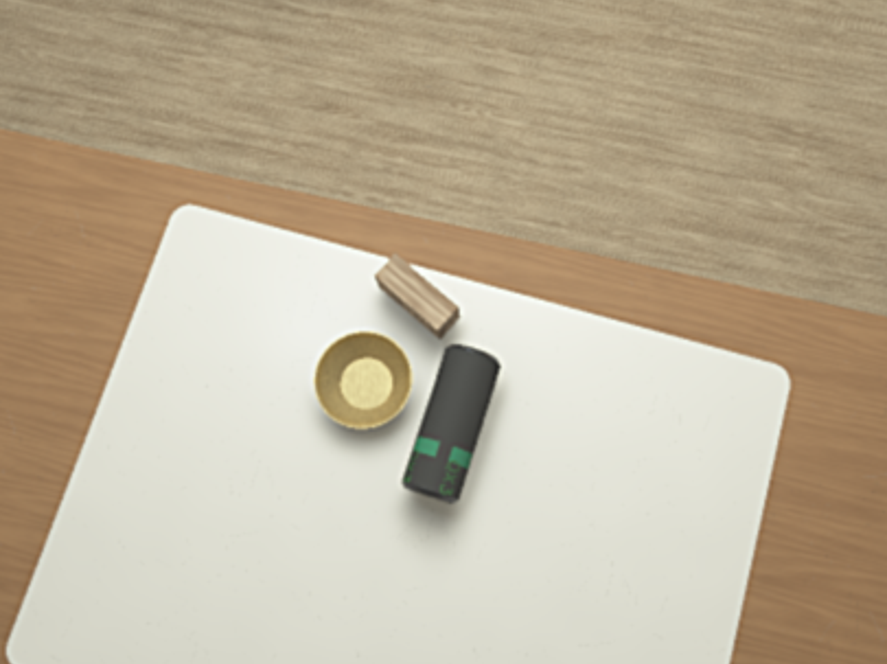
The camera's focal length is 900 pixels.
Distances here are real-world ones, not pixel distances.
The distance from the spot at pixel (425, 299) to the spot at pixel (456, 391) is 92 mm.
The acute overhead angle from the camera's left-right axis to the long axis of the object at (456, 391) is 72 deg.
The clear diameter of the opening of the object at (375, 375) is 87 mm.
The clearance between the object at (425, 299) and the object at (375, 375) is 31 mm.
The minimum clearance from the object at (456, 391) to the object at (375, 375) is 18 mm.
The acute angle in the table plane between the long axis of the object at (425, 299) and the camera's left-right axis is 42 deg.
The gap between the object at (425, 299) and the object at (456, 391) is 15 mm.
